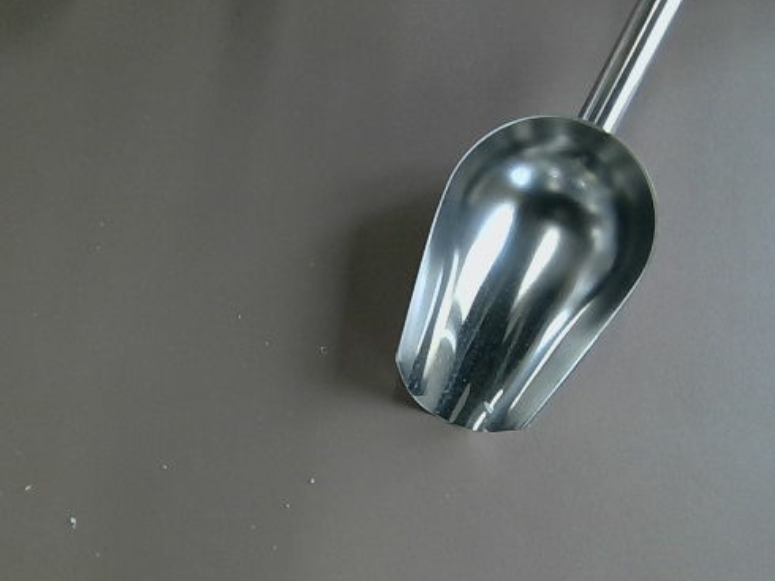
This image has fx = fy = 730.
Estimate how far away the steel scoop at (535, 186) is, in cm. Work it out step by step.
True span: about 9.2 cm
Edge pixels: (461, 160), (653, 229)
Span in pixels = sqrt((653 - 461)^2 + (229 - 160)^2) = 204 px
Distance = focal length * true span / span in pixels = 730 * 9.2 / 204 = 32.9 cm
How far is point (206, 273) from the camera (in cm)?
36.2
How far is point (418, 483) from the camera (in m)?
0.35
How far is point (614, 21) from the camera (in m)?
0.39
